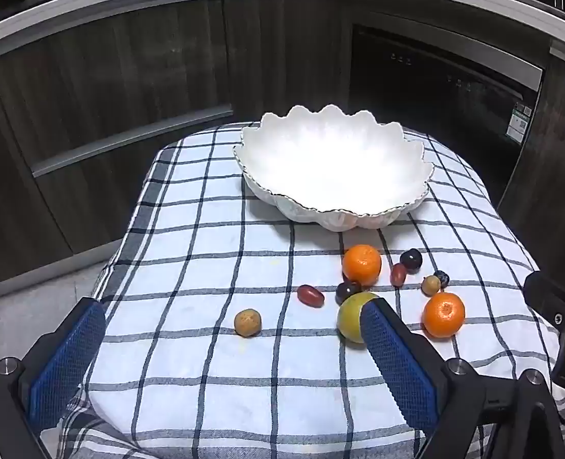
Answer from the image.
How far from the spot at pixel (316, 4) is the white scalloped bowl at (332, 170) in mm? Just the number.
601
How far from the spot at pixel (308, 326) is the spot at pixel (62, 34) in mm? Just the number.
734
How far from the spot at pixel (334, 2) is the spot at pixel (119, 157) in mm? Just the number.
778
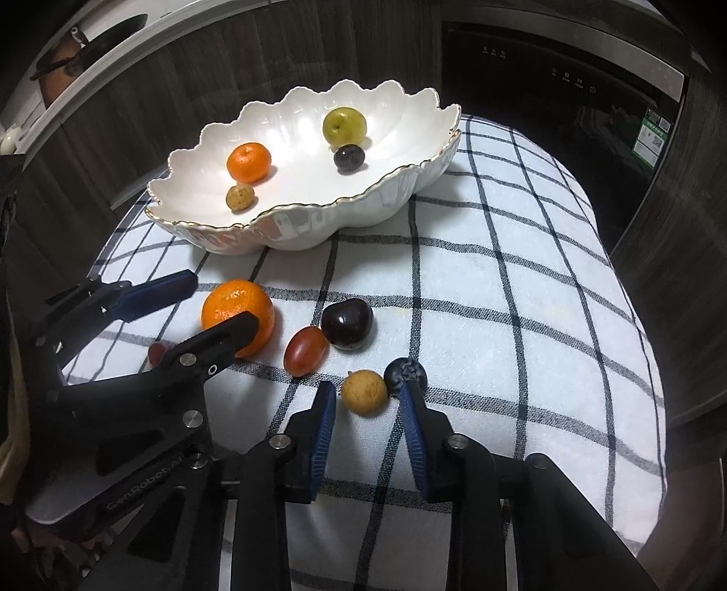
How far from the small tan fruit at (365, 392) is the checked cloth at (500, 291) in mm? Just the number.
104
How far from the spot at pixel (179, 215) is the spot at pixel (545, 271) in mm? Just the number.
284
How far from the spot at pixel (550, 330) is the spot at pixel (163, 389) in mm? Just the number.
190
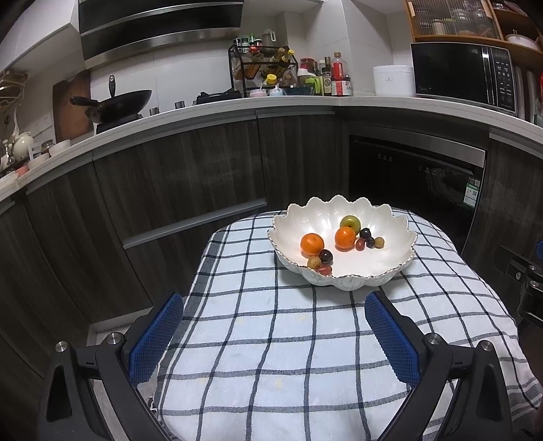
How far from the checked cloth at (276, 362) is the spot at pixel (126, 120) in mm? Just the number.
930
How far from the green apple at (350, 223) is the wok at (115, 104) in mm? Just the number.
912
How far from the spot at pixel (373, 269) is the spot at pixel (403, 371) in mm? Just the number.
336
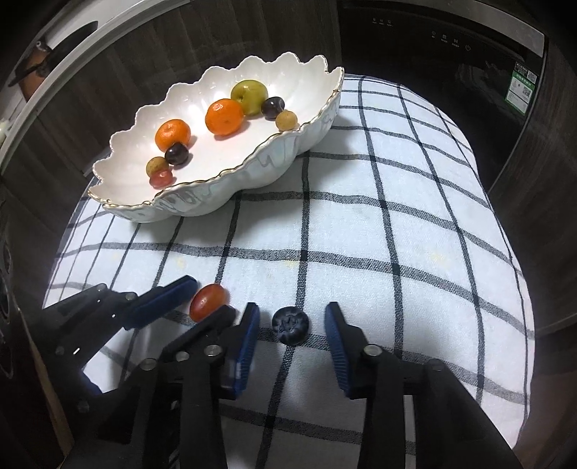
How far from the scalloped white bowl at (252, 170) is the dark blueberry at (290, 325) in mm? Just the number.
90
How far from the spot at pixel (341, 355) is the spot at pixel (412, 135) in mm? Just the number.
222
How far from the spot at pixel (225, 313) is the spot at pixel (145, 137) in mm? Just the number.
269
